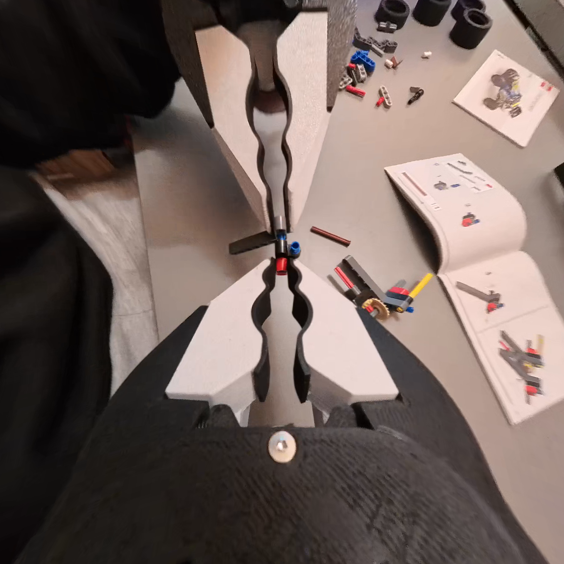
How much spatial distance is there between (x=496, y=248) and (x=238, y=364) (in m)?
0.288

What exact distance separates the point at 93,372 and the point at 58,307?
0.197 ft

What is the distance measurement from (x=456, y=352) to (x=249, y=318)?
216mm

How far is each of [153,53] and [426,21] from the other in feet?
1.281

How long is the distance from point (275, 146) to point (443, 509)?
0.282 m

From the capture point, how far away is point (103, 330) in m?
0.219

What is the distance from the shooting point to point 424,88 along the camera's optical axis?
30.3 cm

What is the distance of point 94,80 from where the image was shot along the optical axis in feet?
0.656

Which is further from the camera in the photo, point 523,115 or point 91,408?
point 523,115

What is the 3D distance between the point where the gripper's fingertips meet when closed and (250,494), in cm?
12.2

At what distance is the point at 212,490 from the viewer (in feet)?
0.143

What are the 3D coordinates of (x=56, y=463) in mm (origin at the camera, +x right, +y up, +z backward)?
(-157, -126, -164)

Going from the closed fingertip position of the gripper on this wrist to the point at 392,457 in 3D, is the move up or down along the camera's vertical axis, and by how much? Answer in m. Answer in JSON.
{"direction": "down", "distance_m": 0.050}

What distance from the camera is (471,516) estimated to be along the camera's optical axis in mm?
41

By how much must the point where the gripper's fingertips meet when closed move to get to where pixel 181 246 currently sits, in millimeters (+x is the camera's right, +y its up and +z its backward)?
(-89, 17, -57)

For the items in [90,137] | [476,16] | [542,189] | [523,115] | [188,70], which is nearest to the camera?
[188,70]

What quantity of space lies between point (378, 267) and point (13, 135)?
1.171ft

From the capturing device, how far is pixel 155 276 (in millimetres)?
200

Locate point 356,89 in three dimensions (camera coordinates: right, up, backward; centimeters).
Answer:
(8.8, 22.9, -28.2)

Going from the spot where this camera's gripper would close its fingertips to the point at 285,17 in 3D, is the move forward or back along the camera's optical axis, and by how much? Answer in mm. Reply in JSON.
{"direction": "back", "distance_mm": 34}

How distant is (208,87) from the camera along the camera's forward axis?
120 millimetres

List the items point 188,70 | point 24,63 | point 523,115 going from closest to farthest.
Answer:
1. point 188,70
2. point 24,63
3. point 523,115

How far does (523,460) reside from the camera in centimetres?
19.3

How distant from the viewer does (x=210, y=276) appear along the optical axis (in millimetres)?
205

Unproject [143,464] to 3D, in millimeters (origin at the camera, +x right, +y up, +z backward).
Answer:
(-27, -36, -47)

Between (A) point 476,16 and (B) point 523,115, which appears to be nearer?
(B) point 523,115

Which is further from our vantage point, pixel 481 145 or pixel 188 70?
pixel 481 145
